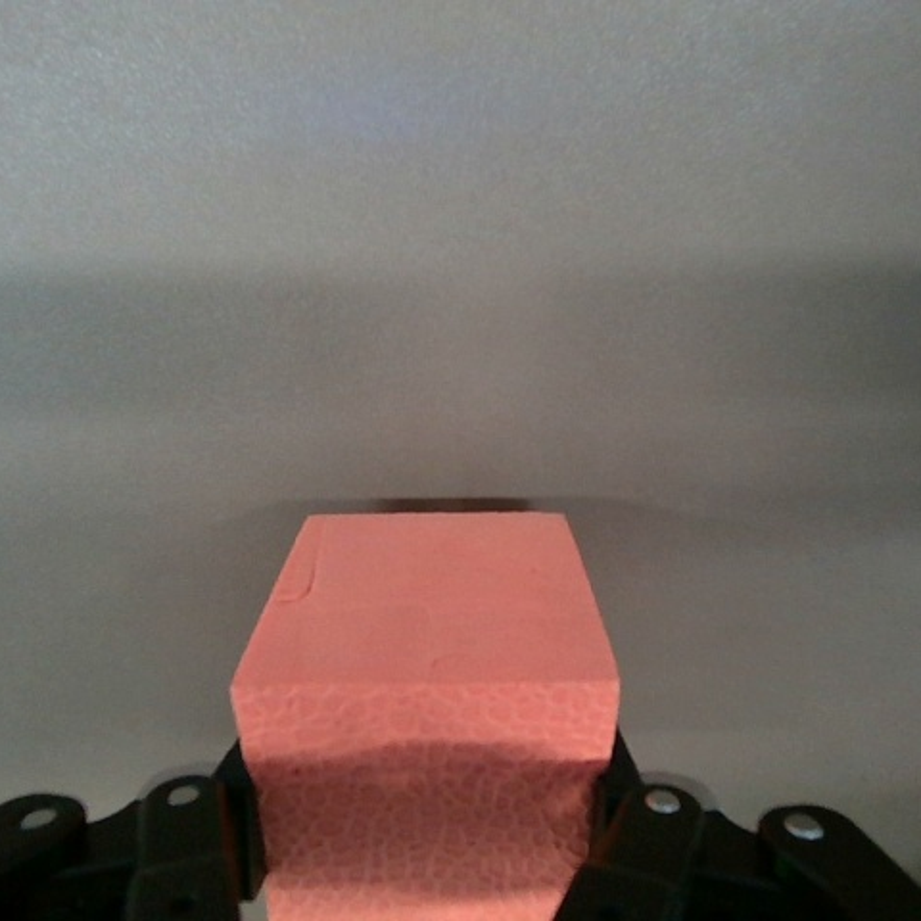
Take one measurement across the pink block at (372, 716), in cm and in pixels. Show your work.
Actual size ≈ 5.8 cm
Edges: (236, 716), (614, 716)
Size in pixels = 614 − 236 = 378 px
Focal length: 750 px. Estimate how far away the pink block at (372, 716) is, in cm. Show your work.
Depth = focal length × actual size / size in pixels = 750 × 5.8 / 378 = 11.5 cm
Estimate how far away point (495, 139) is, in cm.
15.7
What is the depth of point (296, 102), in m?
0.154
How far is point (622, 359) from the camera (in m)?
0.174
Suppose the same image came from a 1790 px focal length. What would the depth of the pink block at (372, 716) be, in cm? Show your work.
Depth = focal length × actual size / size in pixels = 1790 × 5.8 / 378 = 27.5 cm
